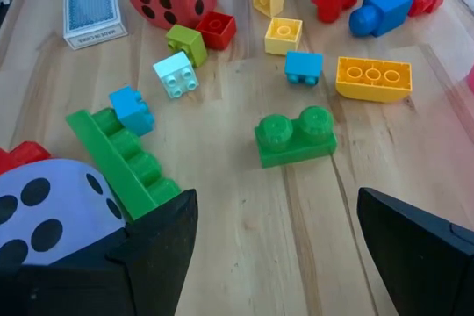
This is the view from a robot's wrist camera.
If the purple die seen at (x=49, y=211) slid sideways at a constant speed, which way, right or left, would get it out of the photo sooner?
left
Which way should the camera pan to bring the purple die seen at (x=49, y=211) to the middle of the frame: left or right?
left
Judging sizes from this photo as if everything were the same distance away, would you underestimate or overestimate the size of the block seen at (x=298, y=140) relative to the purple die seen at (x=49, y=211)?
underestimate
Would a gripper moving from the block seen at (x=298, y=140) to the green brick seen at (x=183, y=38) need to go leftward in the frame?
yes
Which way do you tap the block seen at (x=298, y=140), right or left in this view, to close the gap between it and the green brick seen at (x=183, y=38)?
left
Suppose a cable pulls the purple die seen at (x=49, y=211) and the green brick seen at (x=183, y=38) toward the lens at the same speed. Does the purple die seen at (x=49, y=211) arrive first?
yes
